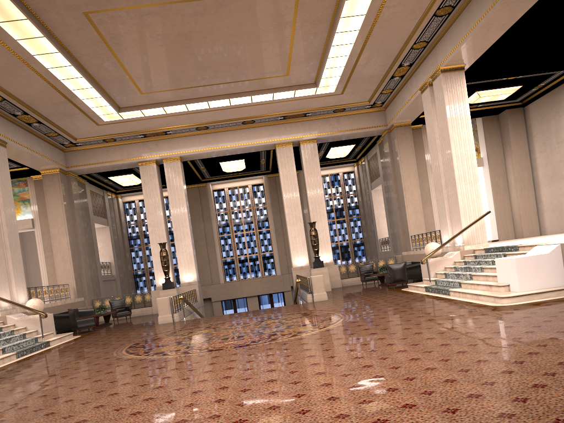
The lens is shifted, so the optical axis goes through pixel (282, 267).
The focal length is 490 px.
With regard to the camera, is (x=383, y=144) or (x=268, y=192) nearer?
(x=383, y=144)

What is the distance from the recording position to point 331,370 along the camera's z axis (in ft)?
18.9

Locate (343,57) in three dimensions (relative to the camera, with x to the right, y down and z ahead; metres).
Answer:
(1.87, -6.41, 14.80)

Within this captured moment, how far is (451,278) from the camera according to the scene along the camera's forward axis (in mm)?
12882

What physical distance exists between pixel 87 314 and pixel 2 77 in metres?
8.57

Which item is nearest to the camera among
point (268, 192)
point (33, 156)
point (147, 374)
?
point (147, 374)

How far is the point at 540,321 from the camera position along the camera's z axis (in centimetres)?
692

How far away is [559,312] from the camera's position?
24.5 ft

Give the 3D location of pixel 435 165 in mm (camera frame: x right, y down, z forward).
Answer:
(4932, -3270, 15603)

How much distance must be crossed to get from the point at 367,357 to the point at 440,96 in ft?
36.0

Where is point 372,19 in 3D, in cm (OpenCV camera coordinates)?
(235, -646, 1266)

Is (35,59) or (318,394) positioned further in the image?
(35,59)

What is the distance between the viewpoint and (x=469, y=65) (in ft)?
46.9

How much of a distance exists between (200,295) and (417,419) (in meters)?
17.2

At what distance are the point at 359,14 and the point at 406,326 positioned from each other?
8.49 meters

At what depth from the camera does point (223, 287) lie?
26.7 meters

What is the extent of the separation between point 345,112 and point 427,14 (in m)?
7.71

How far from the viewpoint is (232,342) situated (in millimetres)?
9187

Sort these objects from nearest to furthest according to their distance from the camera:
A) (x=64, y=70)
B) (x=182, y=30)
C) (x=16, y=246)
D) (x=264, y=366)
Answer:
(x=264, y=366) → (x=182, y=30) → (x=64, y=70) → (x=16, y=246)

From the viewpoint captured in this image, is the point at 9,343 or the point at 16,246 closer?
the point at 9,343

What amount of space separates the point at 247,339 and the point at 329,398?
4757mm

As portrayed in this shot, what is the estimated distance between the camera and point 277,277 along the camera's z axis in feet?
88.0

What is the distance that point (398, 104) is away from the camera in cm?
1862
